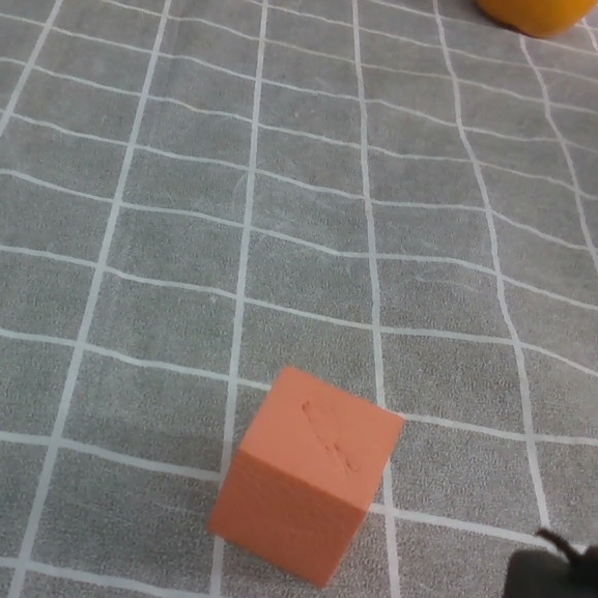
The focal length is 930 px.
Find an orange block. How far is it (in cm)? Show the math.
Pixel: (308, 476)
Edges: (264, 560), (345, 391)
Size in the image = sqrt((345 - 264)**2 + (560 - 391)**2) = 187 px
Actual size ~ 4.7 cm
Distance = focal length * actual size / size in the image = 930 * 4.7 / 187 = 23.4 cm
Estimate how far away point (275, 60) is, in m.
0.43
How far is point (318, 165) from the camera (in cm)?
37.8
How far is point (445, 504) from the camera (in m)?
0.27
